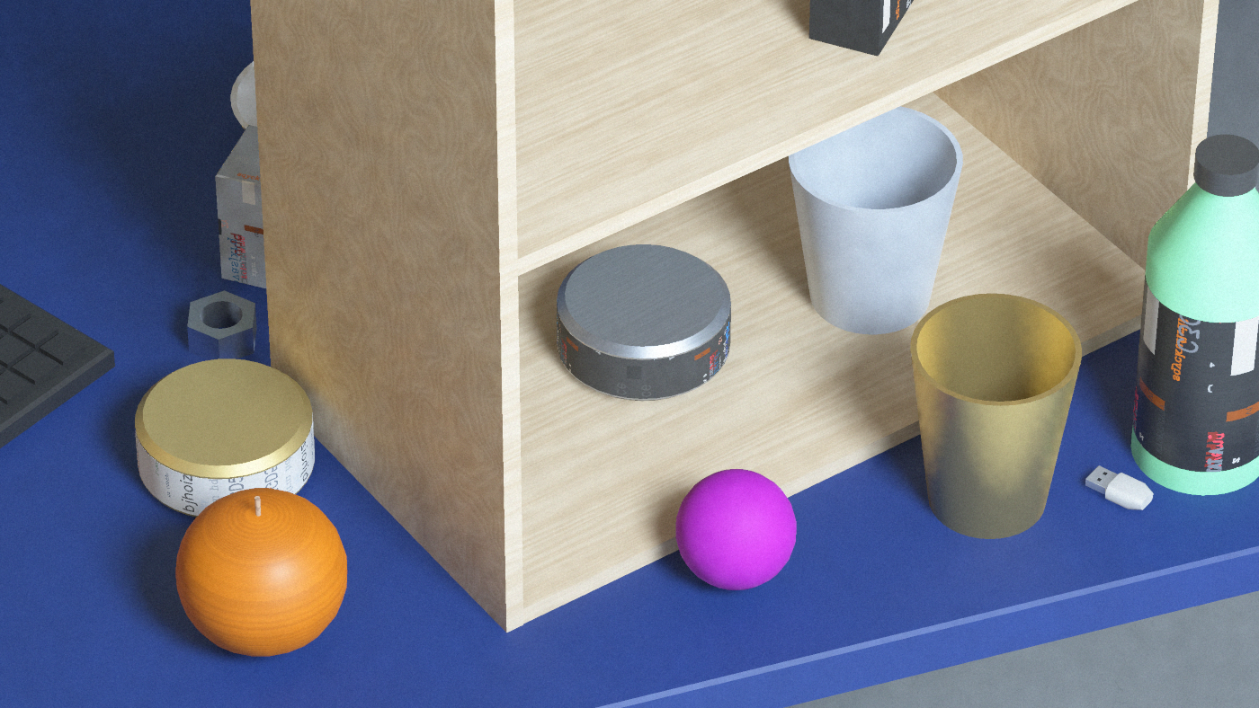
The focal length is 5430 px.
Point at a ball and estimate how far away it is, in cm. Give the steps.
Location: (736, 529)
Edges: (675, 529), (795, 529)
Apparent size = 795 − 675 = 120 px
Actual size ≈ 5.6 cm
Depth = focal length × actual size ÷ apparent size = 5430 × 5.6 ÷ 120 = 253.4 cm
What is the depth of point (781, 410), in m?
2.63
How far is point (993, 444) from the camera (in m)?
2.53
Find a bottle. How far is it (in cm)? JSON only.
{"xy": [1202, 330], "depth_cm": 253.3}
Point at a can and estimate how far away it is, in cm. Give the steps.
Location: (223, 433)
Edges: (136, 453), (312, 413)
Apparent size = √((312 − 136)² + (453 − 413)²) = 180 px
Actual size ≈ 8.6 cm
Depth = focal length × actual size ÷ apparent size = 5430 × 8.6 ÷ 180 = 259.4 cm
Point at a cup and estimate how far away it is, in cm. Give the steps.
Location: (992, 409)
Edges: (989, 294), (1018, 533)
Apparent size = √((1018 − 989)² + (533 − 294)²) = 241 px
Actual size ≈ 11.5 cm
Depth = focal length × actual size ÷ apparent size = 5430 × 11.5 ÷ 241 = 259.1 cm
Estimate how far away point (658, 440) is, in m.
2.62
